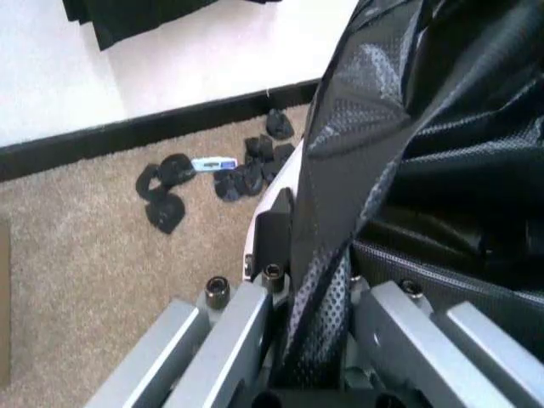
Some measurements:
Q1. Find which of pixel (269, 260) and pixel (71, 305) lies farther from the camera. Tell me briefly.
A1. pixel (71, 305)

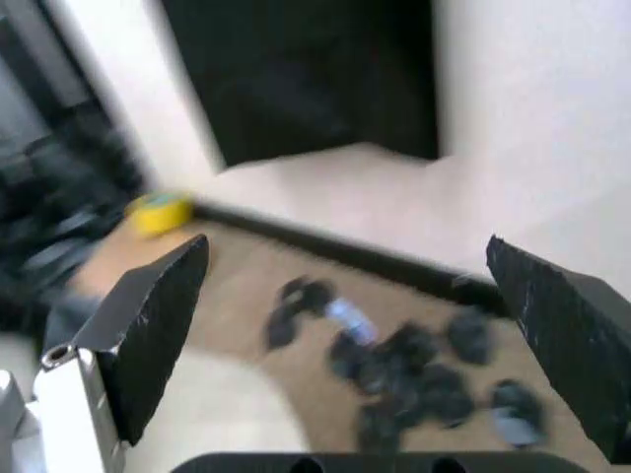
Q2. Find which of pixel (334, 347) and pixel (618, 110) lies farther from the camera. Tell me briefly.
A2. pixel (334, 347)

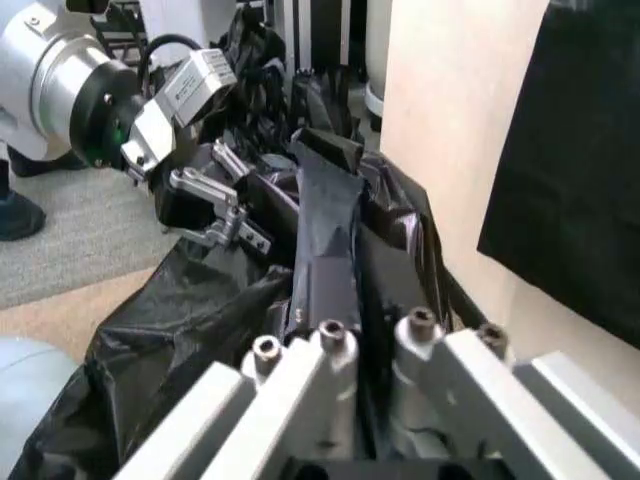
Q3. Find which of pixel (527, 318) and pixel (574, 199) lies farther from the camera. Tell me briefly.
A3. pixel (527, 318)

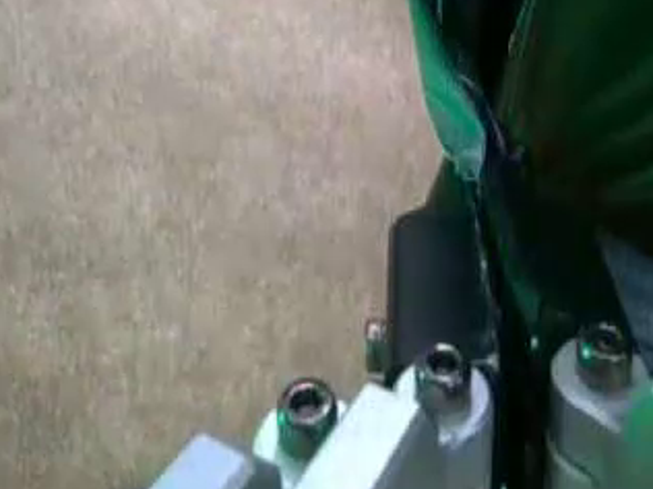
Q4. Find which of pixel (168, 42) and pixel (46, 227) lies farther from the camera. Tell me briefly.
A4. pixel (168, 42)

